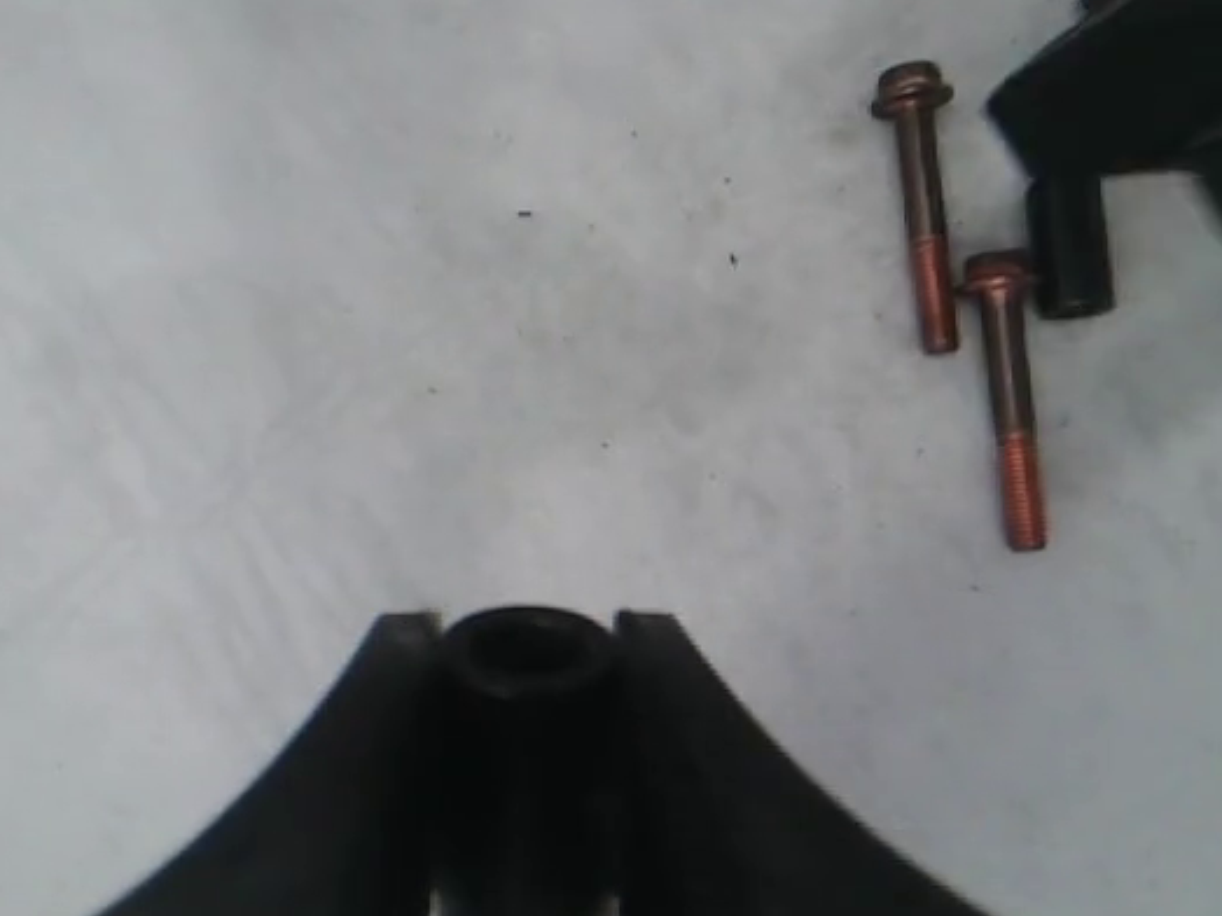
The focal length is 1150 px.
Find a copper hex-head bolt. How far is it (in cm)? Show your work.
Pixel: (910, 92)
Endpoints: (911, 61), (918, 328)
Size in pixels = sqrt((918 - 911)^2 + (328 - 61)^2) = 267 px
True size ≈ 6.7 cm
Depth = focal length * true size / size in pixels = 1150 * 6.7 / 267 = 28.9 cm
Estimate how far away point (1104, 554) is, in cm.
29.0
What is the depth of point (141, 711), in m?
0.28
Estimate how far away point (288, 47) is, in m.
0.30
